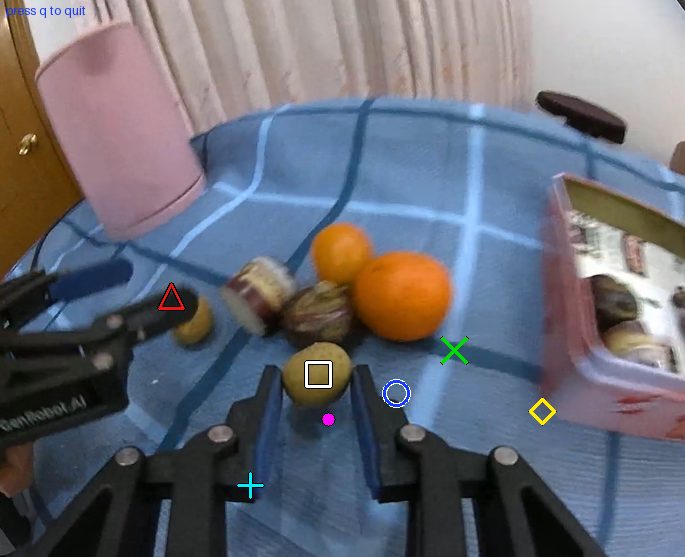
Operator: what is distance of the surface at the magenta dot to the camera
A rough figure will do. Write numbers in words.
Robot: One hundred twenty-four millimetres
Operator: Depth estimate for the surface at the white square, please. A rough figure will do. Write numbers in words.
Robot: One hundred five millimetres
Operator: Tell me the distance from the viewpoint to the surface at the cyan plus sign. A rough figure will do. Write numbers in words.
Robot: Fifty-nine millimetres
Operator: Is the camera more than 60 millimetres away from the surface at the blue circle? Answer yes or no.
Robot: Yes
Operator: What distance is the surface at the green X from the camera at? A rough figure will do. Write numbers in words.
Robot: One hundred forty millimetres
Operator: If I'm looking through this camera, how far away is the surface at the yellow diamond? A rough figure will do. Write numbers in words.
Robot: One hundred eleven millimetres
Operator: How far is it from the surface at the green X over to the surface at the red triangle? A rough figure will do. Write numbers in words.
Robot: One hundred thirty-four millimetres
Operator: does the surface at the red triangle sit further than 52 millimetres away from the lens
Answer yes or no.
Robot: Yes
